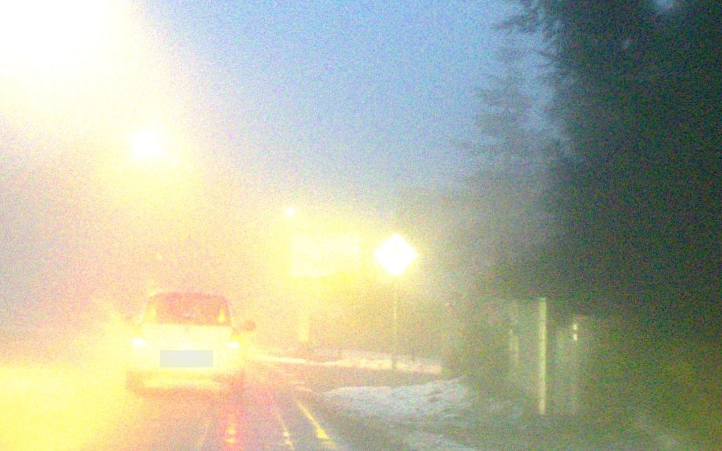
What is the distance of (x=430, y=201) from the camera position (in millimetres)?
32050

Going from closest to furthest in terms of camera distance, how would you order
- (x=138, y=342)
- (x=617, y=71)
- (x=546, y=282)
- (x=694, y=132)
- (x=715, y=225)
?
(x=715, y=225) < (x=694, y=132) < (x=617, y=71) < (x=546, y=282) < (x=138, y=342)

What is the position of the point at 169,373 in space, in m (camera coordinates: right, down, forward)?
(-2.49, 1.90, 30.45)

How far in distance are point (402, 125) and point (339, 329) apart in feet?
9.48

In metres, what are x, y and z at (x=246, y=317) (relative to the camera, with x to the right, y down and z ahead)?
(-1.50, 1.19, 30.70)

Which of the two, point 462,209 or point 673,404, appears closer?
point 673,404

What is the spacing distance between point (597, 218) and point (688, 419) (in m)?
4.30

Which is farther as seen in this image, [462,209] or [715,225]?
[462,209]

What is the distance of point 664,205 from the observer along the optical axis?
1749 centimetres

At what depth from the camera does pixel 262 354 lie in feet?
100

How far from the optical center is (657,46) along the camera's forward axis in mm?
21963

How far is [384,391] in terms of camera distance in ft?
105

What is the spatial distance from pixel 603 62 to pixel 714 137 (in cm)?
643

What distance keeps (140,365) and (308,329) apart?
270 cm

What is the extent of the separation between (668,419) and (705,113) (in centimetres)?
319

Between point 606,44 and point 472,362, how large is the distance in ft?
37.1

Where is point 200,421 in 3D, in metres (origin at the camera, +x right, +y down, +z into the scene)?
(-2.08, 2.52, 30.34)

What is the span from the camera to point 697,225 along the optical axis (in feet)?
49.3

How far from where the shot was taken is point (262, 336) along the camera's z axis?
100 feet

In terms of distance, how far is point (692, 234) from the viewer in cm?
1547

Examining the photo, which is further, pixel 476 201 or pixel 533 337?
pixel 476 201

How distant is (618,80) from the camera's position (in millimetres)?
18449

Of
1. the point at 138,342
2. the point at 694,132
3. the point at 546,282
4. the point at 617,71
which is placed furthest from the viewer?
the point at 138,342
